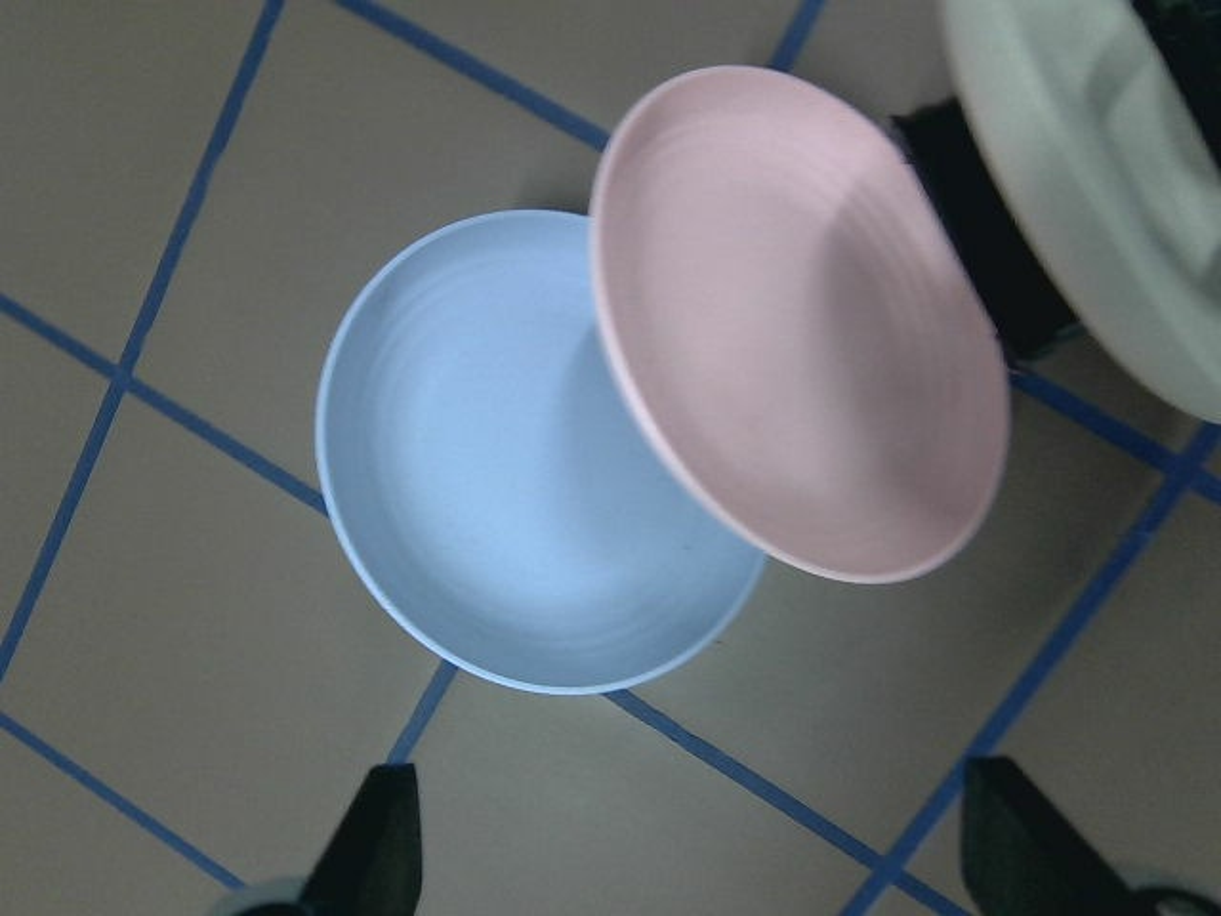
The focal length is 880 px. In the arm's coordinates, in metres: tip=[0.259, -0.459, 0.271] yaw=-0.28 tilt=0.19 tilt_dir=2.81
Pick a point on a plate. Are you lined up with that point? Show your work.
Plate: pixel (798, 334)
Spot straight below the gripper: (751, 518)
Offset right in the image ≈ 0.021 m
Offset up in the image ≈ 0.086 m
Image right, in the arm's axes = (cos(yaw), sin(yaw)) = (cos(-0.28), sin(-0.28)) = (0.961, -0.276)
Image up, in the arm's axes = (-sin(yaw), cos(yaw)) = (0.276, 0.961)
Move = offset right × image right + offset up × image up = 0.021 × (0.961, -0.276) + 0.086 × (0.276, 0.961) = (0.044, 0.077) m
Target = tip + move = (0.259, -0.459) + (0.044, 0.077) = (0.303, -0.382) m
Distance to move = √(0.044² + 0.077²) = 0.089 m
Lined up (within 0.02 m)? 0.089 ≥ 0.02, so no
